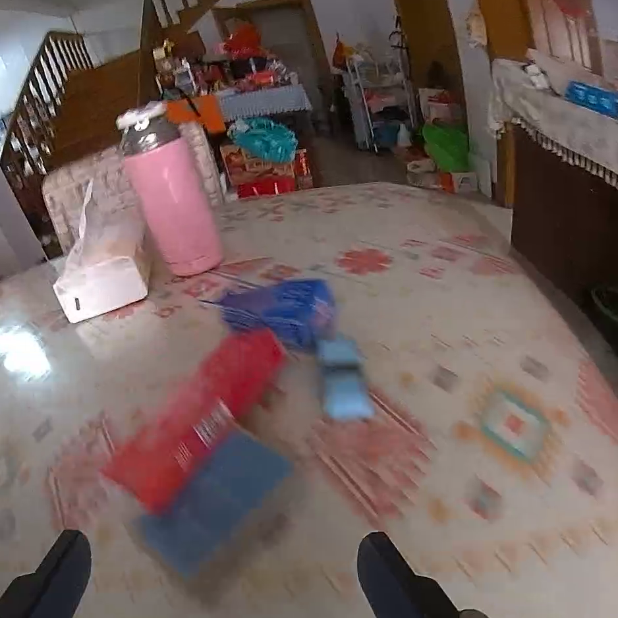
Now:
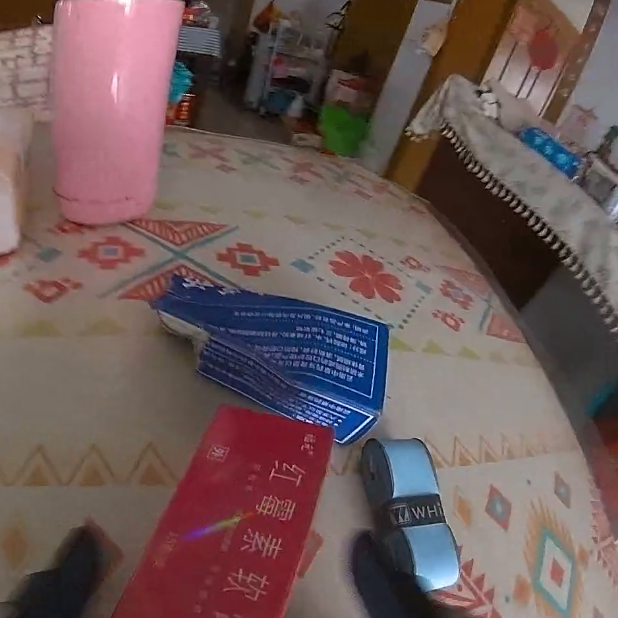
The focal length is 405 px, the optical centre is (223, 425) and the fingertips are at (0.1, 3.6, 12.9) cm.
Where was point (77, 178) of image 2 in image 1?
[170, 251]
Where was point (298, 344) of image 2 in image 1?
[272, 301]
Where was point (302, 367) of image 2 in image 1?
[271, 311]
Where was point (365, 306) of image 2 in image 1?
[356, 279]
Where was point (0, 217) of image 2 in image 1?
[134, 279]
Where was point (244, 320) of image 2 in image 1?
[250, 299]
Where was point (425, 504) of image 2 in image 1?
[345, 366]
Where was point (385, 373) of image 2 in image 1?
[313, 302]
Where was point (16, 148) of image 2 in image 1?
[134, 241]
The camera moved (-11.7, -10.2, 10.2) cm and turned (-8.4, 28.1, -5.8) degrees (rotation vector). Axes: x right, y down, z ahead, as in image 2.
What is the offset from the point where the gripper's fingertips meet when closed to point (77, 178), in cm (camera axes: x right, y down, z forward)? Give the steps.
In image 1: (170, 251)
Lens distortion: too large to triangulate
Estimated depth ≈ 19.0 cm
Right of the camera ≈ -8.4 cm
Down from the camera ≈ -14.2 cm
Offset = (right, down, depth) - fingertips = (-8.4, -14.2, 19.0) - (0.1, 3.6, 12.9) = (-8.5, -17.8, 6.1) cm
Between the fingers? no
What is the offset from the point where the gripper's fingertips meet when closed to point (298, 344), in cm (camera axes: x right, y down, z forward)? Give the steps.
In image 1: (272, 301)
Lens distortion: small
Without the rotation = (272, 301) rotated by (8.4, -28.1, 5.8) degrees = (80, 217)
Shift in x = 80 - 298 = -218 px
Pixels from centre = 80 - 223 = -143 px
Depth = (focal length × move right - pixels from centre × move ahead) / shift = (405 × (-11.7) - (-143) × 10.2) / (-218) = (-4738.5 - (-1458.6)) / (-218) = -3279.9 / (-218) = 15.0 cm
Right of the camera = (x - centre x) × depth / focal length = (298 - 223) × 15.0 / 405 = 2.8 cm
Down from the camera = (y - centre y) × depth / focal length = (344 - 425) × 15.0 / 405 = -3.0 cm
Offset = (right, down, depth) - fingertips = (2.8, -3.0, 15.0) - (0.1, 3.6, 12.9) = (2.7, -6.6, 2.1) cm
Between the fingers? no
